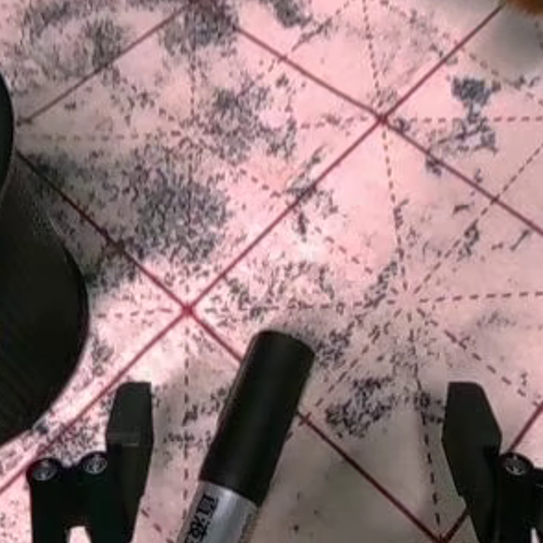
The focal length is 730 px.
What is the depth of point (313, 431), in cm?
21.0
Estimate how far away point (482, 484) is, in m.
0.138
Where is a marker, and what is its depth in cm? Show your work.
Pixel: (259, 410)
Opposite edges: (208, 447), (275, 470)
Apparent span = sqrt((275 - 208)**2 + (470 - 447)**2) = 71 px
Real span ~ 1.9 cm
Distance from the camera = focal length * real span / apparent span = 730 * 1.9 / 71 = 19.5 cm
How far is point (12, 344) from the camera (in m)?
0.180
